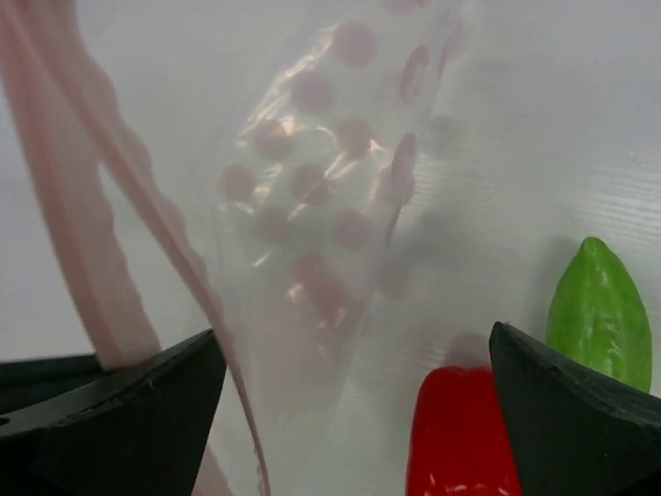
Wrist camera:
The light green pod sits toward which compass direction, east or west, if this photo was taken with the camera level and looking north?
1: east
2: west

1

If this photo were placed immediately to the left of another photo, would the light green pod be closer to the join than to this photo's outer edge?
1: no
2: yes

2

